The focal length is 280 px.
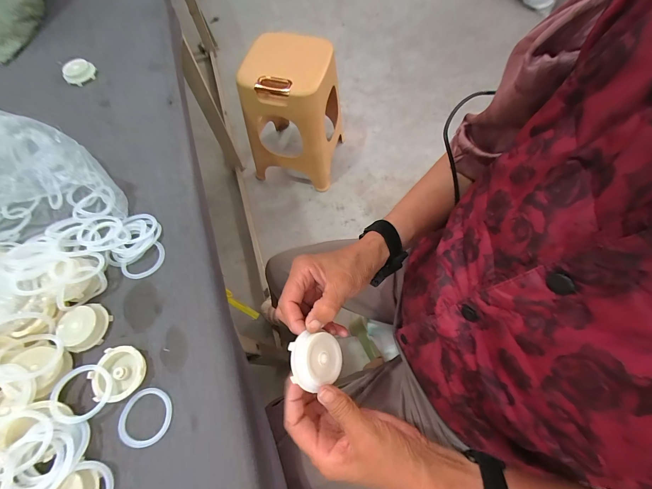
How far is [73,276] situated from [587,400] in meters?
0.51

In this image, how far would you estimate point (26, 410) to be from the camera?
0.29 m

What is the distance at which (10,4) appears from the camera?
62.9 centimetres

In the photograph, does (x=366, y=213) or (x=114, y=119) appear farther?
(x=366, y=213)

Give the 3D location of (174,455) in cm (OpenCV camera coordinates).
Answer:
(-16.0, 22.4, 29.9)

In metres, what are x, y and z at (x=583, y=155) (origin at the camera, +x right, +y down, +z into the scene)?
(0.161, -0.056, 0.177)

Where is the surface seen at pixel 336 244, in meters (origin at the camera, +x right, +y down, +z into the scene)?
(0.023, 0.000, 0.598)

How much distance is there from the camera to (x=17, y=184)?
44.7 cm

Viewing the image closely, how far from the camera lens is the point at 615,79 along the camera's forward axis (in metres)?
0.16

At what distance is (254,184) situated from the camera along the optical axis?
1305 mm

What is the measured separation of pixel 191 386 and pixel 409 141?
56.77 inches

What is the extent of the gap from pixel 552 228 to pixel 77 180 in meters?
0.58

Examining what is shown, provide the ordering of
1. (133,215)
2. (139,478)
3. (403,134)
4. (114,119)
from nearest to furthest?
(139,478)
(133,215)
(114,119)
(403,134)

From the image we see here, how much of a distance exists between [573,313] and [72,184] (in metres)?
0.61

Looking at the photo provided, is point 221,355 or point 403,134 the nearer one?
point 221,355

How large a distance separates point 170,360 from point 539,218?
0.40 m

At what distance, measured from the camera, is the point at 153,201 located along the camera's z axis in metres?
0.44

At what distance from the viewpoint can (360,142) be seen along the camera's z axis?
1.39 m

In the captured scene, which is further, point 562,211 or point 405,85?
point 405,85

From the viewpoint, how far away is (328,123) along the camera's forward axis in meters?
1.39

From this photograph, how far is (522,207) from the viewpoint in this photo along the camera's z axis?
212 mm

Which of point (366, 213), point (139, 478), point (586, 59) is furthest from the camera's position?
point (366, 213)

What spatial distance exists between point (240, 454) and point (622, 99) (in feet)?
1.40
